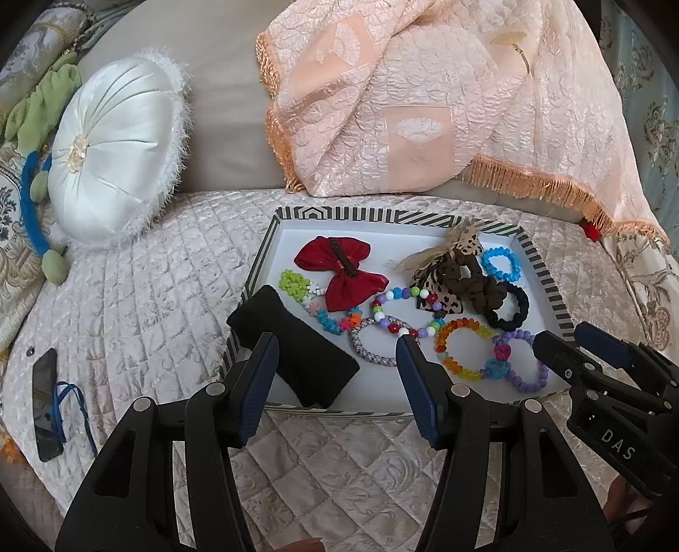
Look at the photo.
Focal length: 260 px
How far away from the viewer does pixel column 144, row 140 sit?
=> 27.2 cm
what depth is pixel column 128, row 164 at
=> 27.4 cm
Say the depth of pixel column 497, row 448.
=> 15.5 cm
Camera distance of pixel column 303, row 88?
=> 28.7 cm
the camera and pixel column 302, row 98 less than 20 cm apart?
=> No
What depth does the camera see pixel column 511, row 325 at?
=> 22.2 cm
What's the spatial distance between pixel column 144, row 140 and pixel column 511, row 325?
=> 53.2 cm
